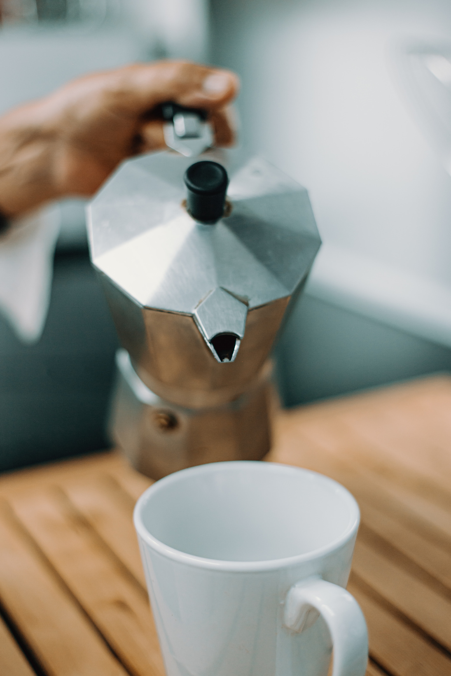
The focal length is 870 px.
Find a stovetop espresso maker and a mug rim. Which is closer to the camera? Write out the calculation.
Stovetop espresso maker: at (196, 293), depth ~ 35.0 cm
Mug rim: at (245, 564), depth ~ 30.7 cm
Depths: 30.7 < 35.0
Answer: mug rim
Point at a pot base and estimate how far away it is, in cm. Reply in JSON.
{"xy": [188, 428], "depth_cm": 42.6}
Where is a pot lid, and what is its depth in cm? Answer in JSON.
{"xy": [195, 247], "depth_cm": 36.1}
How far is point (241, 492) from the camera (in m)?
0.368
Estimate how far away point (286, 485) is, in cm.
36.4
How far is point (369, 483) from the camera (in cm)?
50.6
